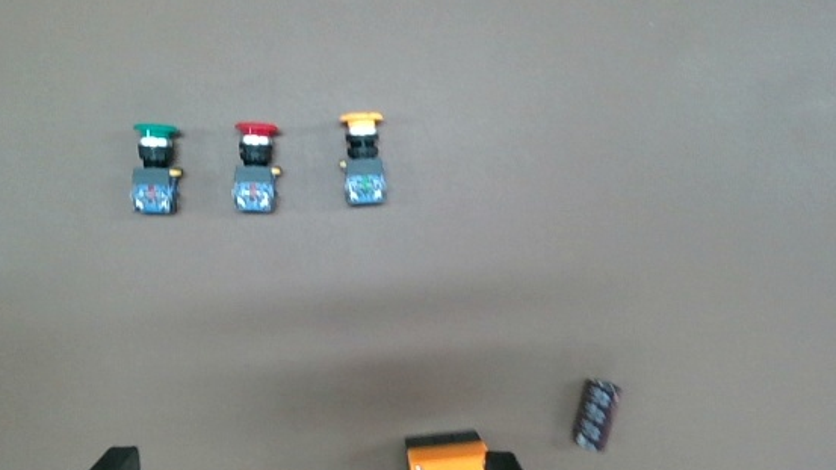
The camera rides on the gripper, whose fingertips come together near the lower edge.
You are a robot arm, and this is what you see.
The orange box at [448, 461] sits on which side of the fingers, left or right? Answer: right
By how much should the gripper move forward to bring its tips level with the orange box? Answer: 32.6 centimetres
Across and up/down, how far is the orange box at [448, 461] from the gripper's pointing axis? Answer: 9.4 centimetres right; 16.1 centimetres down
